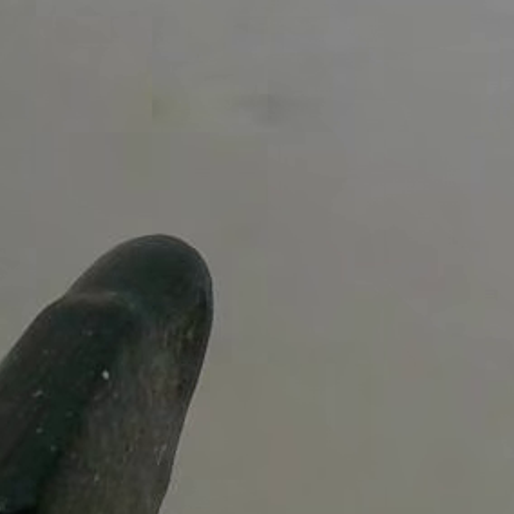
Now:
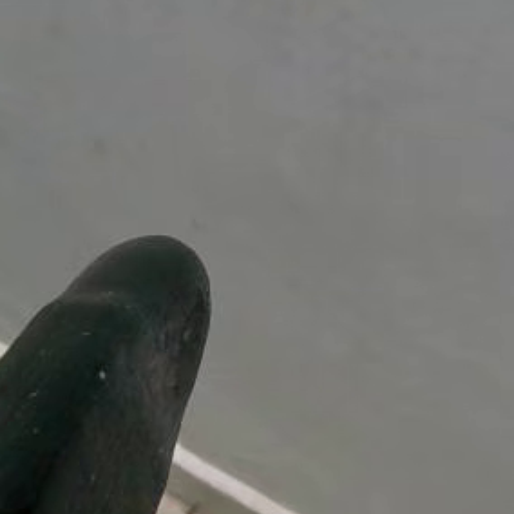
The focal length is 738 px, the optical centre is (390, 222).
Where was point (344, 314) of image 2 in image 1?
[210, 439]
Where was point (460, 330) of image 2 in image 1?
[314, 441]
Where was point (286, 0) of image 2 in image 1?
[140, 179]
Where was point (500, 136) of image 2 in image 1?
[327, 279]
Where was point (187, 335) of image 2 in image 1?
on the gripper
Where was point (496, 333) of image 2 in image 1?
[344, 441]
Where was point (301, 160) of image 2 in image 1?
hidden
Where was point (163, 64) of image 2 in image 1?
[29, 233]
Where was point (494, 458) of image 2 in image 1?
out of view
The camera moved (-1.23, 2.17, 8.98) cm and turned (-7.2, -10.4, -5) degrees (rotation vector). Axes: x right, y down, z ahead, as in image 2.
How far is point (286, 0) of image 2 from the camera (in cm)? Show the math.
Same point in image 1: (140, 179)
Lens distortion: small
Corrected for the turn = (140, 179) rotated by (7.2, 10.4, 5) degrees = (288, 73)
Shift in y = 73 − 0 = 73 px
Pixels from centre = 73 − 222 = -149 px
Depth = (focal length × move down − pixels from centre × move ahead) / shift = (738 × 2.17 − (-149) × 8.98) / 73 = (1601.46 − (-1338.02)) / 73 = 2939.48 / 73 = 40.3 cm
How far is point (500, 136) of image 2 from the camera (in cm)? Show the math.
Same point in image 1: (327, 279)
Lens distortion: small
Corrected for the turn = (327, 279) rotated by (7.2, 10.4, 5) degrees = (461, 186)
Shift in y = 186 − 136 = 50 px
Pixels from centre = 186 − 222 = -36 px
Depth = (focal length × move down − pixels from centre × move ahead) / shift = (738 × 2.17 − (-36) × 8.98) / 50 = (1601.46 − (-323.28)) / 50 = 1924.74 / 50 = 38.5 cm
